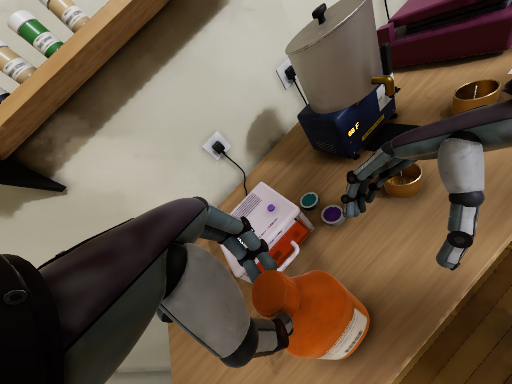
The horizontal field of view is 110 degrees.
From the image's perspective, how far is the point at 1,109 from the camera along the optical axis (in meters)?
0.321

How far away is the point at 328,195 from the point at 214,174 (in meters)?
0.460

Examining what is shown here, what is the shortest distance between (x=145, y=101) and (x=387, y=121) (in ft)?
2.364

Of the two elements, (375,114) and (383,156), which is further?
(375,114)

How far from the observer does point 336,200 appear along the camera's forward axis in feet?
1.520

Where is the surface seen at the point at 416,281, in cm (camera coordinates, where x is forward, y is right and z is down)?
(29.5, 26.3, 14.7)

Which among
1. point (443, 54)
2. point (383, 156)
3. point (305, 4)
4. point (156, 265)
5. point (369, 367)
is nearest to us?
point (156, 265)

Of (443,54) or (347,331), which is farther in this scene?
(443,54)

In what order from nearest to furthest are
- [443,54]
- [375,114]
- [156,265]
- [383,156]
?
[156,265] < [383,156] < [375,114] < [443,54]

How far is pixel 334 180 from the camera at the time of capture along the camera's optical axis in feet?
1.649

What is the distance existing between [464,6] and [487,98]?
28.3 centimetres

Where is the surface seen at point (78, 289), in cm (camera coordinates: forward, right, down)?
(4.7, -4.6, 2.5)

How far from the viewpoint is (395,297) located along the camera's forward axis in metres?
0.298

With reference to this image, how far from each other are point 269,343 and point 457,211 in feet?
0.679

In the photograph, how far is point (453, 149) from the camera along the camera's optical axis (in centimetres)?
16.5

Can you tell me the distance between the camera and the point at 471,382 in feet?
2.218

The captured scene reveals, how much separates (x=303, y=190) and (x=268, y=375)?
0.424 m

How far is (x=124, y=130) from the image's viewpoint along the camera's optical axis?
55.5 centimetres

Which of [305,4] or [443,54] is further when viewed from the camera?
[305,4]

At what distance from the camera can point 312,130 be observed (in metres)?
0.523

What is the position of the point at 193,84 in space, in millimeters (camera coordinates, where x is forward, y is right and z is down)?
(591, -206, -354)

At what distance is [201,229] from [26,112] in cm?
52.9

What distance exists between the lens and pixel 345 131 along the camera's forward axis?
1.455 ft
